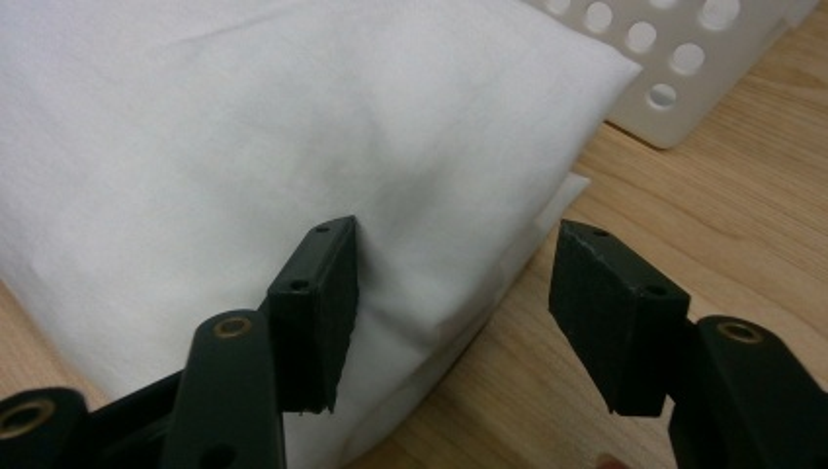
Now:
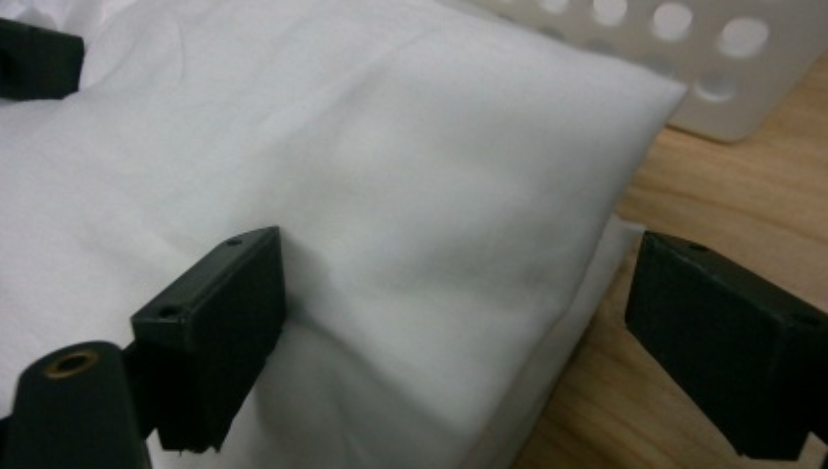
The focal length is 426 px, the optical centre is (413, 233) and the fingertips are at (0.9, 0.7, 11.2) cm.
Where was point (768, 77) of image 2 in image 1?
[698, 95]
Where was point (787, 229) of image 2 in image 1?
[692, 217]
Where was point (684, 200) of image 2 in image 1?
[624, 184]
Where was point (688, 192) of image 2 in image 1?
[627, 179]
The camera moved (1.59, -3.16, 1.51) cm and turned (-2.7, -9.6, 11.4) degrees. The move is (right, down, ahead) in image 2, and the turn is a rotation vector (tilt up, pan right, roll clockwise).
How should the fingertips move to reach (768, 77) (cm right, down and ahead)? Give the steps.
Match in image 1: (698, 95)
Lens distortion: small
Corrected for the turn = (698, 95) rotated by (2.7, 9.6, -11.4) degrees = (780, -19)
Shift in y = -19 - 77 = -96 px
Pixels from centre = -19 - 233 = -252 px
Depth = (focal length * move down - pixels from centre * move ahead) / shift = (426 * (-3.16) - (-252) * 1.51) / (-96) = (-1346.16 - (-380.52)) / (-96) = -965.64 / (-96) = 10.1 cm
Right of the camera = (x - centre x) * depth / focal length = (768 - 413) * 10.1 / 426 = 8.4 cm
Down from the camera = (y - centre y) * depth / focal length = (77 - 233) * 10.1 / 426 = -3.7 cm
Offset = (right, down, depth) - fingertips = (8.4, -3.7, 10.1) - (0.9, 0.7, 11.2) = (7.5, -4.4, -1.1) cm
Between the fingers? no
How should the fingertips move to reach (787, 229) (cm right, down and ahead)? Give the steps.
Match in image 1: (692, 217)
Lens distortion: small
Corrected for the turn = (692, 217) rotated by (2.7, 9.6, -11.4) degrees = (797, 123)
Shift in y = 123 - 229 = -106 px
Pixels from centre = 123 - 233 = -110 px
Depth = (focal length * move down - pixels from centre * move ahead) / shift = (426 * (-3.16) - (-110) * 1.51) / (-106) = (-1346.16 - (-166.1)) / (-106) = -1180.06 / (-106) = 11.1 cm
Right of the camera ≈ 9.9 cm
Down from the camera ≈ -0.1 cm
Offset = (right, down, depth) - fingertips = (9.9, -0.1, 11.1) - (0.9, 0.7, 11.2) = (9.0, -0.8, -0.1) cm
Between the fingers? no
